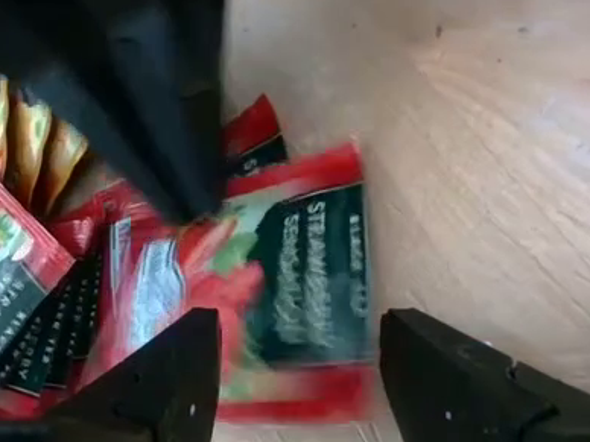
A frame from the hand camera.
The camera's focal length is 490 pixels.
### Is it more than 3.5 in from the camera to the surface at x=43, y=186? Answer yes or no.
Yes.

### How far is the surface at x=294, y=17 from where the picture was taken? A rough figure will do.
5 in.

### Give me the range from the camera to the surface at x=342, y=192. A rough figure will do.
4 in.

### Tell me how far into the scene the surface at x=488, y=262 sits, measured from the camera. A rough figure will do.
4 in.

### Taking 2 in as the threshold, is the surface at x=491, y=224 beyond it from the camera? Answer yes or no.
Yes.

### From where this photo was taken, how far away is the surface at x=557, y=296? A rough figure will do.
3 in.

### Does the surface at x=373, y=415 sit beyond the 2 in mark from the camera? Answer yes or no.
Yes.

